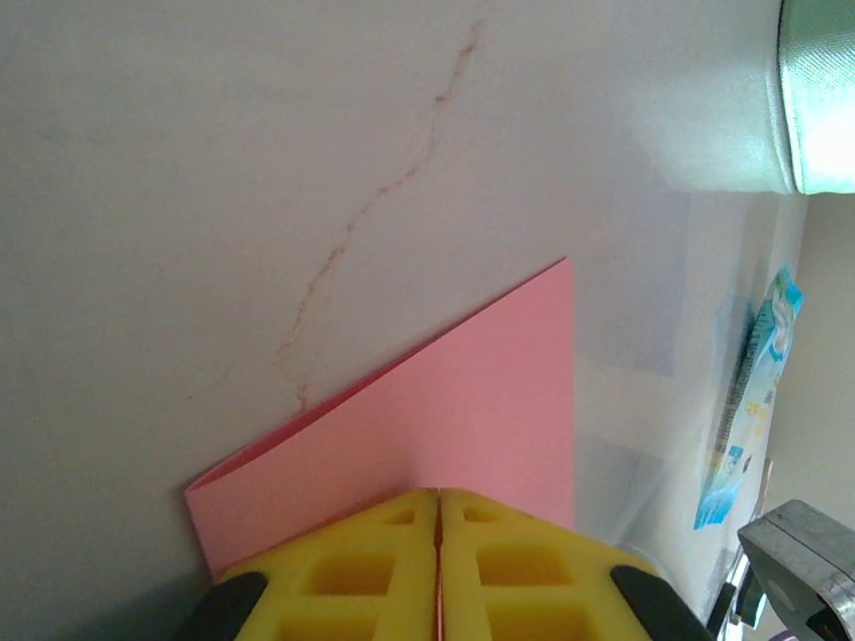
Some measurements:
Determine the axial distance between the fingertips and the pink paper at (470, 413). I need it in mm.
17
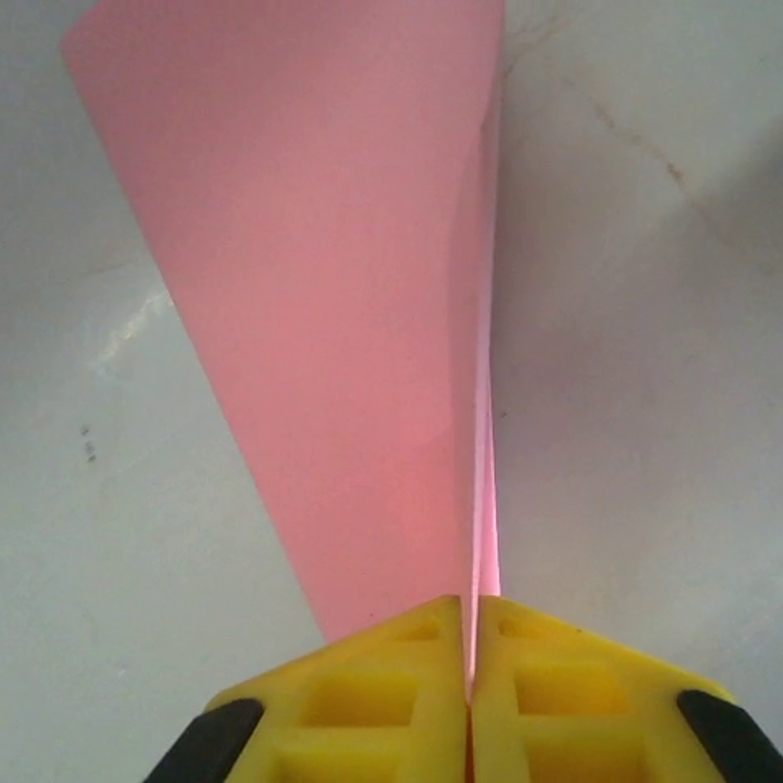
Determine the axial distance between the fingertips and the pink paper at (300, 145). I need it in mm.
57
